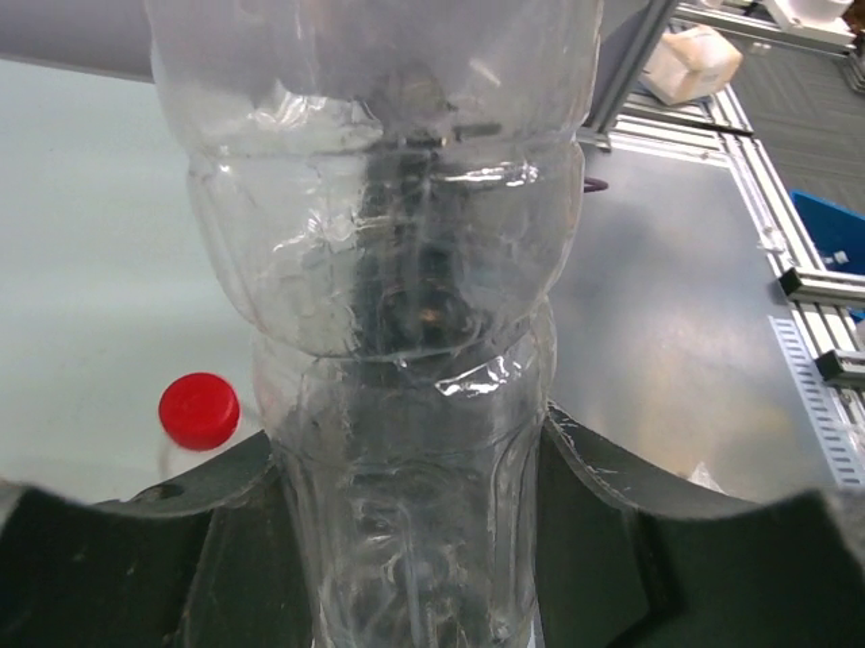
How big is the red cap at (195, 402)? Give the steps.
Actual size ≈ 3.3 cm
Edges: (182, 376), (217, 445)
Size in pixels = √((217 − 182)² + (445 − 376)²) = 77 px
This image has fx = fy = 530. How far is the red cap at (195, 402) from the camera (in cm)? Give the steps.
Distance from the camera = focal length × actual size / size in pixels = 530 × 3.3 / 77 = 22.7 cm
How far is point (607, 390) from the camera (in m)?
0.536
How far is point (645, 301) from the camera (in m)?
0.612
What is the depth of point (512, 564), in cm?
11.4
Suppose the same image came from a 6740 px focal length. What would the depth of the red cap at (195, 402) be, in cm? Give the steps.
Distance from the camera = focal length × actual size / size in pixels = 6740 × 3.3 / 77 = 288.9 cm
